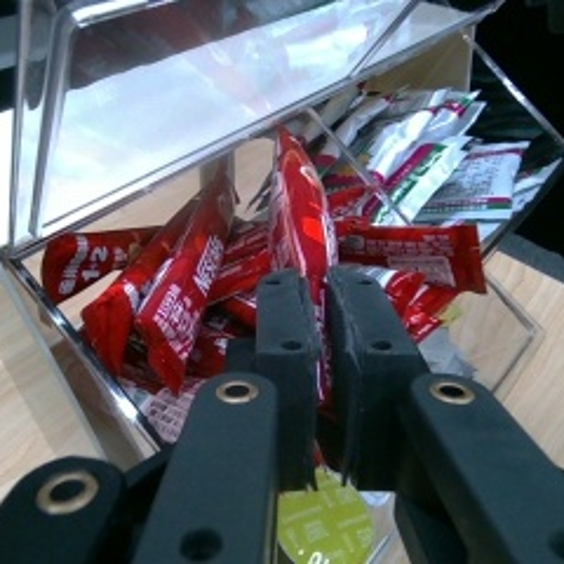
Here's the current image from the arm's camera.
Q: For a two-finger grasp, how wide is the red sachet at (170, 311)?
A: Somewhere near 17 millimeters.
